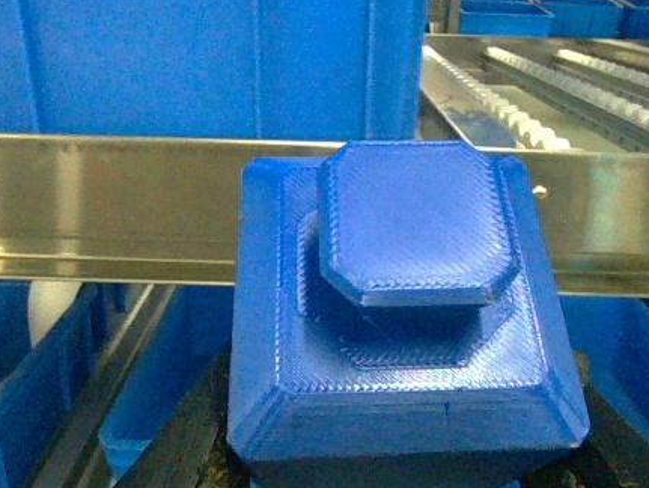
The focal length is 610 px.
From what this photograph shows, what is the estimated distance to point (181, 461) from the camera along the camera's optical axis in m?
0.069

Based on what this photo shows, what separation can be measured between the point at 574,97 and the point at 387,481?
827 mm

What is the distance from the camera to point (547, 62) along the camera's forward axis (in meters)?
1.260

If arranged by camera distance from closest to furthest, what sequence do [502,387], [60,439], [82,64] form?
[502,387]
[82,64]
[60,439]

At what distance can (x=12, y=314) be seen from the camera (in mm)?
1045

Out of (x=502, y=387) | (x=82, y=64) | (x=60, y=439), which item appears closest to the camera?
(x=502, y=387)

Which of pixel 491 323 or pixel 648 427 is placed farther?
pixel 648 427

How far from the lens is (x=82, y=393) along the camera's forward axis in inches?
39.46

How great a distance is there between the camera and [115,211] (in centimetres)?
36.2

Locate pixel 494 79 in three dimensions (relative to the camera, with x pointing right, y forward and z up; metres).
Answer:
(0.333, 1.178, 0.324)

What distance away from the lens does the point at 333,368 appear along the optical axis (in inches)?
2.66

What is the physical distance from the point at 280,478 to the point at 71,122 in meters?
0.349

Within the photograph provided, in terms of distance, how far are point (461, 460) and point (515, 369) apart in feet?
0.044

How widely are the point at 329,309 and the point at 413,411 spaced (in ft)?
0.048

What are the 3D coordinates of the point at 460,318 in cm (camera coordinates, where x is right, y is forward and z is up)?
(1.5, 6.9, -0.8)

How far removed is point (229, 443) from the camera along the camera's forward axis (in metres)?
0.072

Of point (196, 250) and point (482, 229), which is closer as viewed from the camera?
point (482, 229)

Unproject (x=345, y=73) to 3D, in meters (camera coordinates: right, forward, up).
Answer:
(0.012, 0.354, 0.100)

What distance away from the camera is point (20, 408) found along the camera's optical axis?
0.792 m

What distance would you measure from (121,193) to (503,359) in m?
0.321

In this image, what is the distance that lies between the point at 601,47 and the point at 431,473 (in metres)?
1.323

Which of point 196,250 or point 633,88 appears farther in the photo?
point 633,88

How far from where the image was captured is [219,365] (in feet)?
0.269
